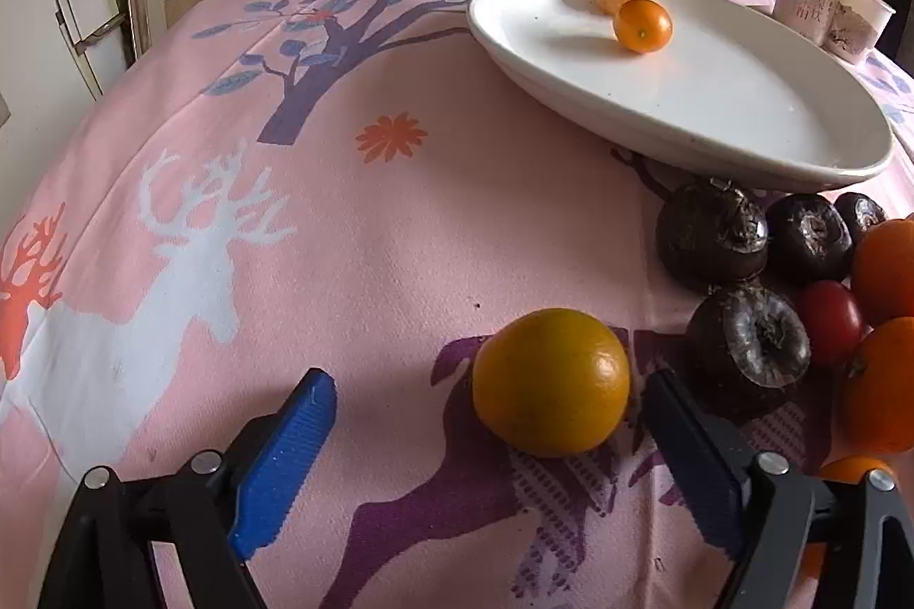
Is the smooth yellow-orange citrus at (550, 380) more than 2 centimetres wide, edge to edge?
Yes.
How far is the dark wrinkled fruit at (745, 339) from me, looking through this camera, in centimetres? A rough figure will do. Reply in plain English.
The dark wrinkled fruit at (745, 339) appears at a camera distance of 10 centimetres.
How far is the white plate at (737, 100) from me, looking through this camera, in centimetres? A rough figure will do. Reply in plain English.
The estimated depth of the white plate at (737, 100) from the camera is 21 centimetres.
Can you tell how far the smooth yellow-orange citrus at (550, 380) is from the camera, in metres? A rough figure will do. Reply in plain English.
The estimated depth of the smooth yellow-orange citrus at (550, 380) from the camera is 0.09 metres.
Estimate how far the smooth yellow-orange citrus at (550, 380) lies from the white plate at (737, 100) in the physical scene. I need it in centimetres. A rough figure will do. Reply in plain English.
The real-world distance between the white plate at (737, 100) and the smooth yellow-orange citrus at (550, 380) is approximately 21 centimetres.
